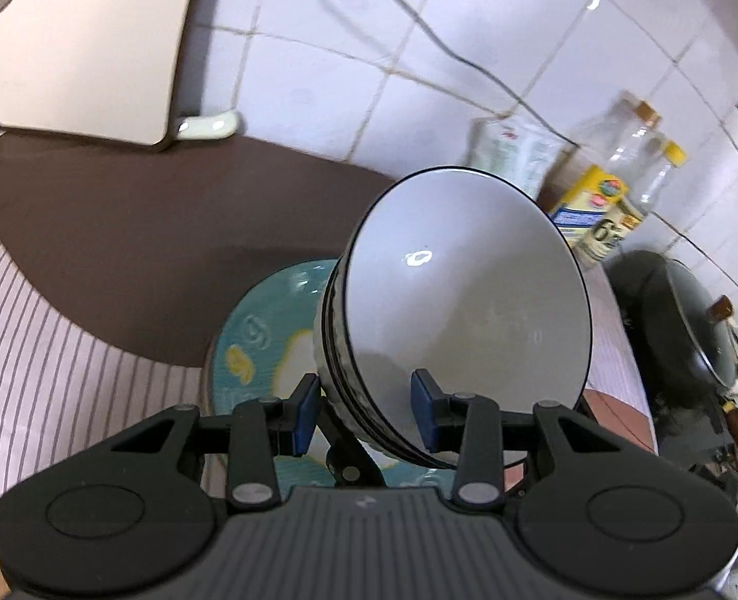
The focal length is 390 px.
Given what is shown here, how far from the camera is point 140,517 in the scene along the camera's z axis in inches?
1.94

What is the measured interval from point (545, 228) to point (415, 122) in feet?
1.011

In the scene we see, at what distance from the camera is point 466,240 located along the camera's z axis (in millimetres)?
174

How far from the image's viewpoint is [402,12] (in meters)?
0.304

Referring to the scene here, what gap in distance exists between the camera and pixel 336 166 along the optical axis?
1.430ft

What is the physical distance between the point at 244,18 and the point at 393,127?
0.217 m

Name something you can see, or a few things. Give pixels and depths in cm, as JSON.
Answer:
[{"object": "teal fried-egg plate", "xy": [260, 345], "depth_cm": 24.3}]

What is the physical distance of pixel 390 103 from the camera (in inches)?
15.61

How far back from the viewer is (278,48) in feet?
1.088

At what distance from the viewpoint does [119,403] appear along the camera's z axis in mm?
211

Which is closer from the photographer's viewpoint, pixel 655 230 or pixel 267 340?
pixel 267 340

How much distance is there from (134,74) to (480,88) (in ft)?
1.221

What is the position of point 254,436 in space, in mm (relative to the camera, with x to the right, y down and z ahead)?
(-25, 30, 78)

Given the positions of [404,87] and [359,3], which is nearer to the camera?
[359,3]

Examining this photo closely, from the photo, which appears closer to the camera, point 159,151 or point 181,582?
point 181,582

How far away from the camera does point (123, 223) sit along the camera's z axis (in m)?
0.280

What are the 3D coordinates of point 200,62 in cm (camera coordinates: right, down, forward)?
(-18.3, -25.9, 33.0)

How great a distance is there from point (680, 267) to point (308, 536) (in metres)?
0.766
